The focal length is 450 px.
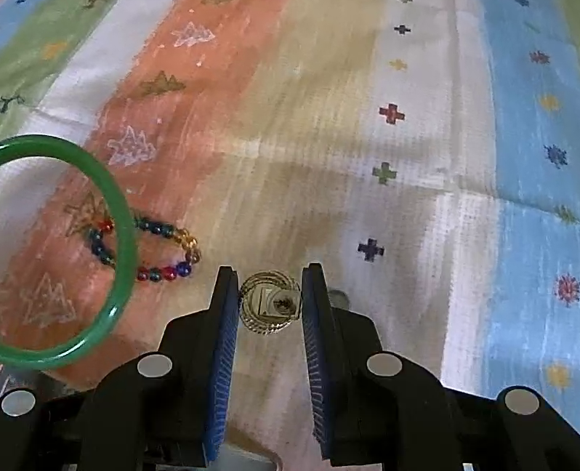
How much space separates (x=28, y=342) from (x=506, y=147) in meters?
0.367

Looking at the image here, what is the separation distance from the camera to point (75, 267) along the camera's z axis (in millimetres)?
275

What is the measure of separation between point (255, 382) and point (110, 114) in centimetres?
24.1

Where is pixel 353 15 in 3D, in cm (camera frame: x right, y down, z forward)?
(6.3, -20.9, 38.9)

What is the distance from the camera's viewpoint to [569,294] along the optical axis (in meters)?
0.259

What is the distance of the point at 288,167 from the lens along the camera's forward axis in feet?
1.013

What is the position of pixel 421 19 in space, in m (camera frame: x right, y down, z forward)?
(0.131, -0.208, 0.388)

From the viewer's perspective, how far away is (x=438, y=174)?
0.987 feet

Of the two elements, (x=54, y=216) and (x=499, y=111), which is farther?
(x=499, y=111)

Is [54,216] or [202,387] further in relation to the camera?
[54,216]

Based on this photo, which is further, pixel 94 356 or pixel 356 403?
pixel 94 356

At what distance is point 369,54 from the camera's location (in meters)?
0.361

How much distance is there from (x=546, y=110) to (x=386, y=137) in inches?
6.19

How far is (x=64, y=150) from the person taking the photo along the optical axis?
12.9cm

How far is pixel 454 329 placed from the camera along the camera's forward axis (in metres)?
0.251

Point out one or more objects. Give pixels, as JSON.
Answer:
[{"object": "small round gold ornament", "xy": [270, 305]}, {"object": "multicoloured beaded bracelet", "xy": [168, 275]}, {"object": "bangle", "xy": [38, 356]}]

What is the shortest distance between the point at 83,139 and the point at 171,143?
7.6 centimetres

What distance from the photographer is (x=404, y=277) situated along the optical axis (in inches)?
10.58
